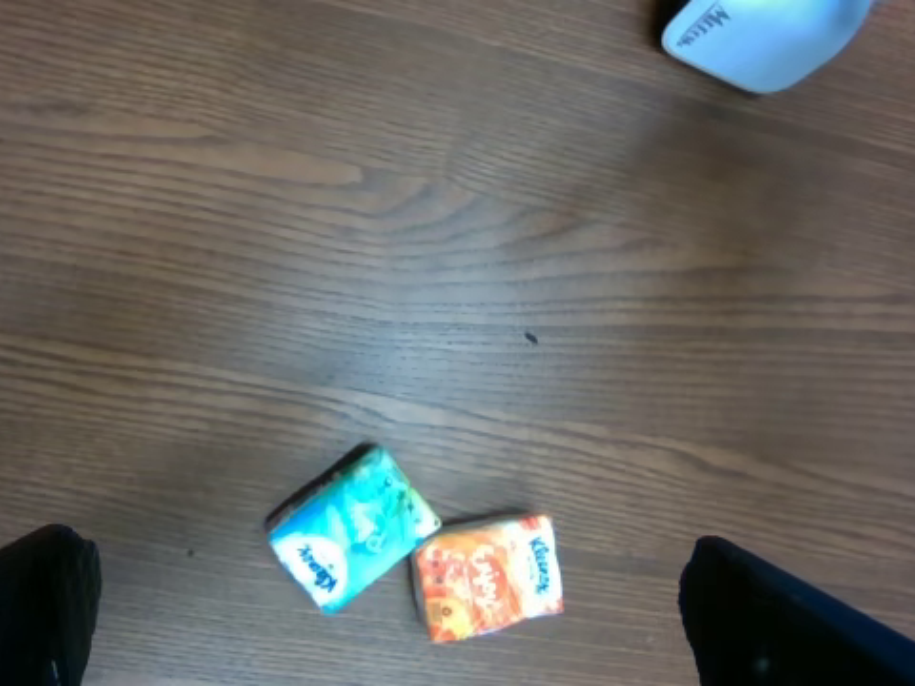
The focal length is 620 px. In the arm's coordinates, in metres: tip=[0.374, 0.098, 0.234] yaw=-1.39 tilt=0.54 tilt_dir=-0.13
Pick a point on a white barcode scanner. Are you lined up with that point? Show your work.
White barcode scanner: at (755, 40)
Where the gripper would land: (299, 431)
Gap right in the image: about 0.246 m
Gap up in the image: about 0.219 m
Image right, in the arm's axes = (cos(yaw), sin(yaw)) = (cos(-1.39), sin(-1.39)) = (0.180, -0.984)
Image up, in the arm's axes = (-sin(yaw), cos(yaw)) = (0.984, 0.180)
Move = gap right * image right + gap up * image up = 0.246 * (0.180, -0.984) + 0.219 * (0.984, 0.180) = (0.260, -0.203) m
New position = tip + move = (0.374, 0.098) + (0.260, -0.203) = (0.634, -0.105) m
Distance to move = sqrt(0.260^2 + (-0.203)^2) = 0.330 m
Lined up (within 0.02 m)? 0.330 >= 0.02, so no
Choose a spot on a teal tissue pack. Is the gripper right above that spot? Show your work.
Teal tissue pack: at (353, 526)
Where the gripper would land: (299, 431)
Gap right in the image: about 0.026 m
Gap up in the image: about -0.046 m
Image right, in the arm's axes = (cos(yaw), sin(yaw)) = (cos(-1.39), sin(-1.39)) = (0.180, -0.984)
Image up, in the arm's axes = (-sin(yaw), cos(yaw)) = (0.984, 0.180)
Move = gap right * image right + gap up * image up = 0.026 * (0.180, -0.984) + (-0.046) * (0.984, 0.180) = (-0.041, -0.034) m
New position = tip + move = (0.374, 0.098) + (-0.041, -0.034) = (0.333, 0.064) m
Distance to move = sqrt((-0.041)^2 + (-0.034)^2) = 0.053 m
Lined up (within 0.02 m)? 0.053 >= 0.02, so no
